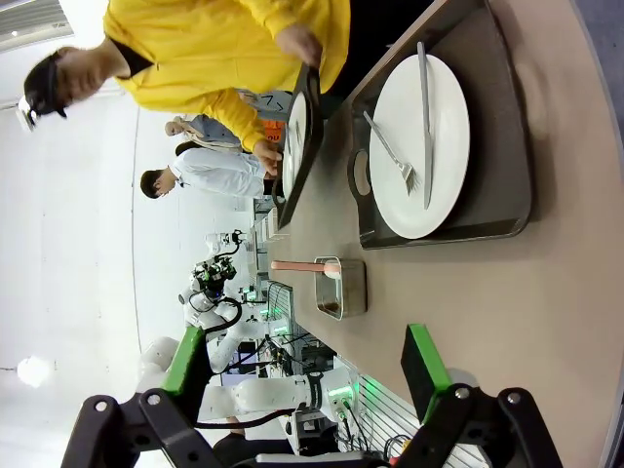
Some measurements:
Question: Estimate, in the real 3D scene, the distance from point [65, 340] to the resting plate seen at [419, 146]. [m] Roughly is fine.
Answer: Roughly 4.77 meters.

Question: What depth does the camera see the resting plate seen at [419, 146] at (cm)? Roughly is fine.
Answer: Maybe 47 centimeters.

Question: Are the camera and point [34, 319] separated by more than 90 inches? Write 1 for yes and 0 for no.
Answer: 1

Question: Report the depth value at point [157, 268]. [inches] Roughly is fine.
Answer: Roughly 160 inches from the viewpoint.

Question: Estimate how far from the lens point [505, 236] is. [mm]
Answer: Approximately 317 millimeters.

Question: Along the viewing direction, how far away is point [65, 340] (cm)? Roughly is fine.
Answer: 361 centimeters or so.

